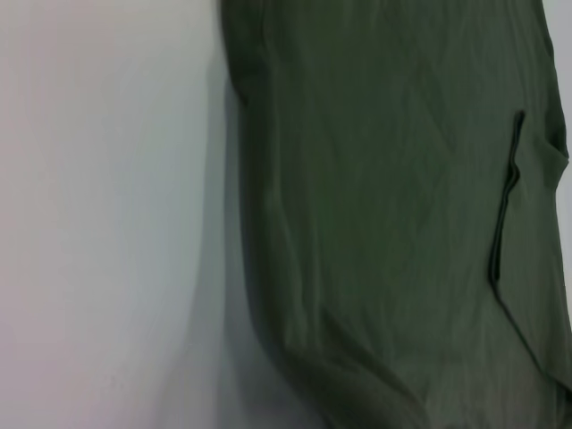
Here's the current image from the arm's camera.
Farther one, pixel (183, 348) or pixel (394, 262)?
pixel (394, 262)
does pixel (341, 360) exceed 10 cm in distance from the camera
yes
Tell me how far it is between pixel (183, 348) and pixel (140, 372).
1.6 cm
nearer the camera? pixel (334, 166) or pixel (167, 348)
pixel (167, 348)
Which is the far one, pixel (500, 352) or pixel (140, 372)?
pixel (500, 352)
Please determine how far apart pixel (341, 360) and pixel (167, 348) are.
8.5 cm
